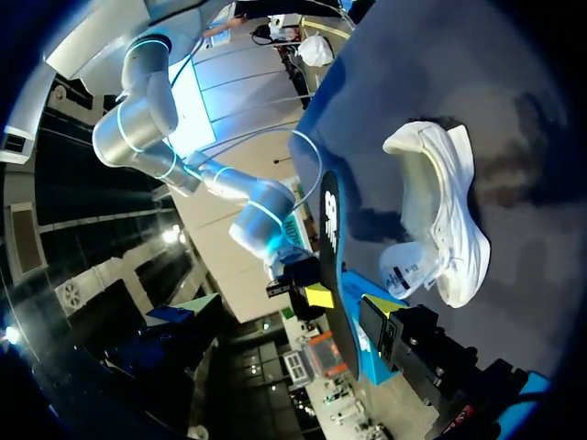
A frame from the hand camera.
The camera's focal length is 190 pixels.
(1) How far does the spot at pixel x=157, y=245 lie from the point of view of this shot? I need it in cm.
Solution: 498.5 cm
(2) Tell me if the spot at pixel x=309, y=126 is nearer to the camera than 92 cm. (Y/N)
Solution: Y
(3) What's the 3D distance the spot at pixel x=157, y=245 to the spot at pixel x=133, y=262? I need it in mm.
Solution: 1372 mm
